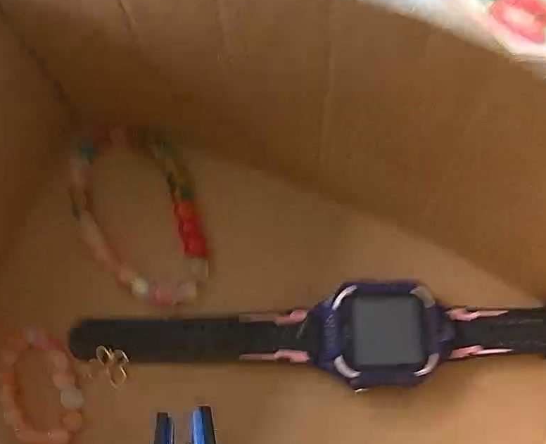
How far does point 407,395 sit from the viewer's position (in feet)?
0.569

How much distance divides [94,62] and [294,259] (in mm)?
135

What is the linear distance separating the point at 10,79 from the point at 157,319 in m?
0.139

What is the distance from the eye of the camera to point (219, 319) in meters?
0.185

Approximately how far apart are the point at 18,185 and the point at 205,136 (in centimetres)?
10.2

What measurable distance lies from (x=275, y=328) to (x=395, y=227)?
77mm

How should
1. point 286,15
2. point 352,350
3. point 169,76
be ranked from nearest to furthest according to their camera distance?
1. point 286,15
2. point 352,350
3. point 169,76

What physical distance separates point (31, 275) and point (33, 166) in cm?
6.1

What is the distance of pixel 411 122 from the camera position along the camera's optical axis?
159mm

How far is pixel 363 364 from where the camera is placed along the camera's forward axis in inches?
6.50

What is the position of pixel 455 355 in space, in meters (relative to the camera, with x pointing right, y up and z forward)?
(0.083, -0.053, 0.173)

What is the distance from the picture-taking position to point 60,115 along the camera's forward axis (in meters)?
0.217

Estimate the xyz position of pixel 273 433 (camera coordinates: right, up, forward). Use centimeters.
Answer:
(0.3, -8.9, 16.8)

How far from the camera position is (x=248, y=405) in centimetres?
17.4

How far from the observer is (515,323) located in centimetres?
17.4

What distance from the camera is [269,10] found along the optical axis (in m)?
0.142

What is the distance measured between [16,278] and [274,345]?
143 mm

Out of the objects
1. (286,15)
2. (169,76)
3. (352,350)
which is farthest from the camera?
(169,76)

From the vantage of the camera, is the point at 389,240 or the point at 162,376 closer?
the point at 162,376

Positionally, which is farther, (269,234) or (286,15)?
(269,234)

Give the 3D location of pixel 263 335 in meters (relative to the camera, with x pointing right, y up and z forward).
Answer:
(-0.004, -0.048, 0.180)

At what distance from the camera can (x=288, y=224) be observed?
0.208m
